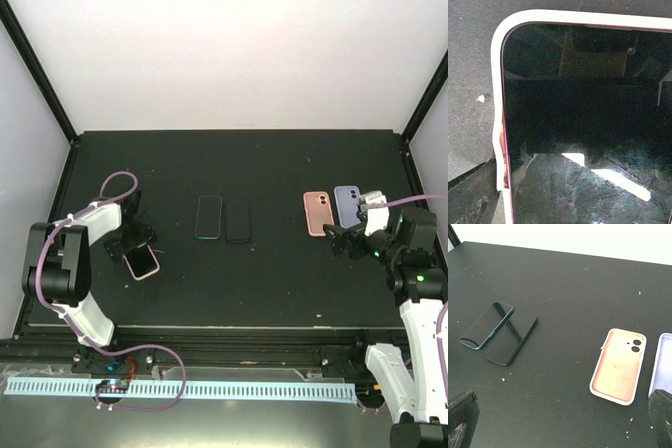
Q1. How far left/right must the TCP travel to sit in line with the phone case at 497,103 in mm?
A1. It comes to 33 mm left.

